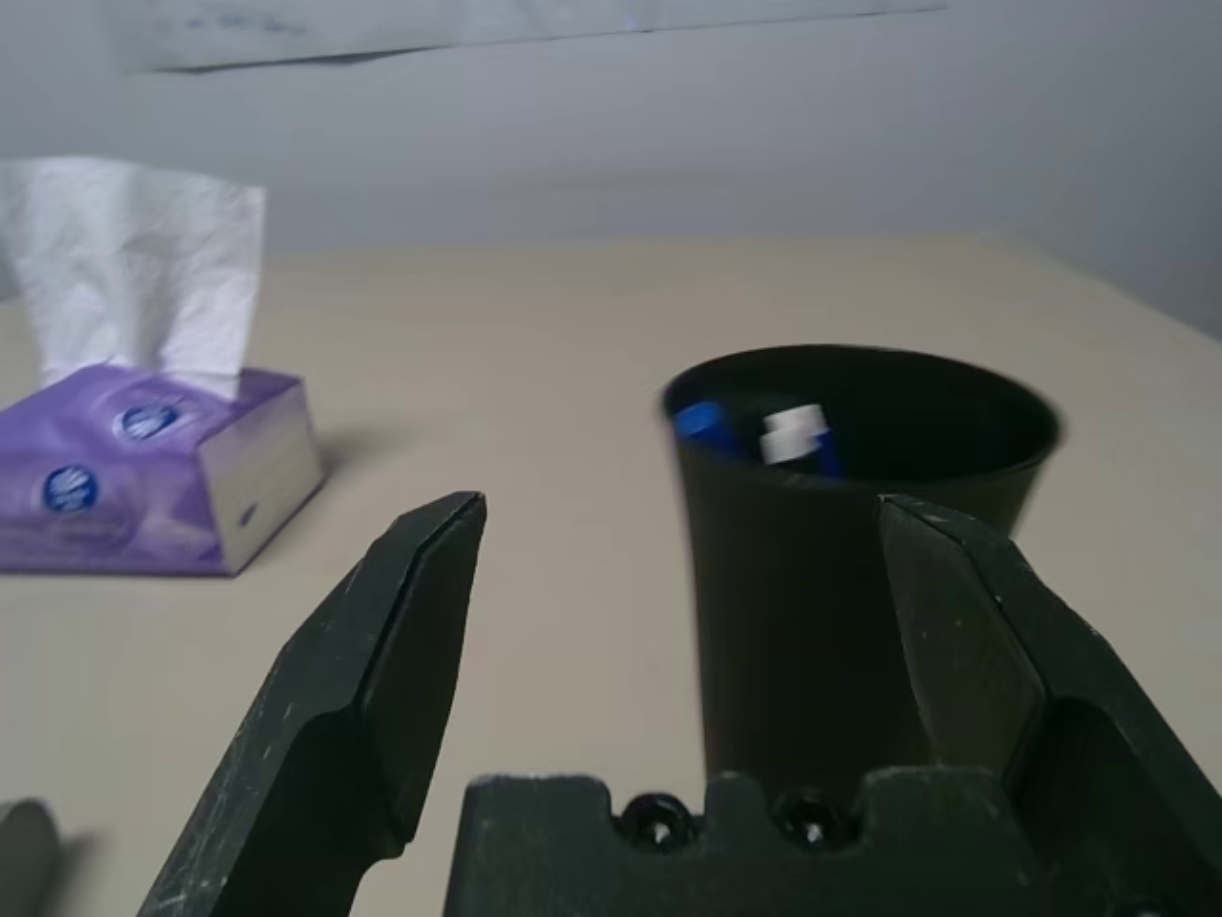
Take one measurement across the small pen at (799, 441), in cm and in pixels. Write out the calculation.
Real span ≈ 1.9 cm
Edge pixels: (760, 441), (833, 441)
Span in the image = 833 - 760 = 73 px
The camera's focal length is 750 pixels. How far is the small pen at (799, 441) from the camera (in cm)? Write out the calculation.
Depth = focal length · real span / span in the image = 750 · 1.9 / 73 = 19.5 cm
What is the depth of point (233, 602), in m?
0.30
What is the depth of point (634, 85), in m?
1.21
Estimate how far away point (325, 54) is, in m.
1.23
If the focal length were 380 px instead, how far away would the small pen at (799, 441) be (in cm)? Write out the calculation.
Depth = focal length · real span / span in the image = 380 · 1.9 / 73 = 9.9 cm
